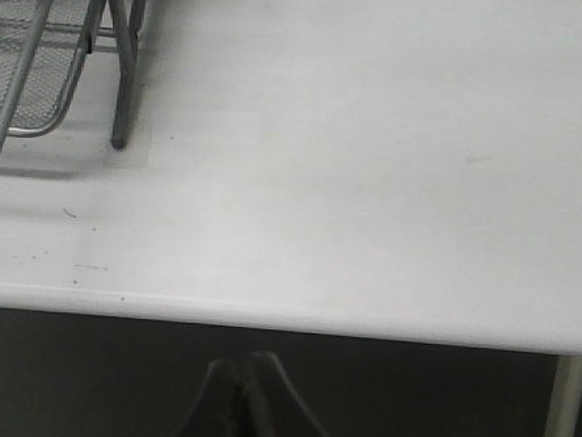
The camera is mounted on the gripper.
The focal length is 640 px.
[request] Is point (x=536, y=290) in excess of 0.3 m from the lens?
[reply] yes
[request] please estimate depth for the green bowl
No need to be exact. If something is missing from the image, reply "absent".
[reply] absent
[request] Find the white table leg. Give the pixel, then the depth in metres. If something is missing from the image, reply "absent".
[reply] (x=557, y=423), 0.86 m
[request] Please tell me the depth of point (x=247, y=192) as seen from the camera. No need to be exact.
[reply] ~0.43 m
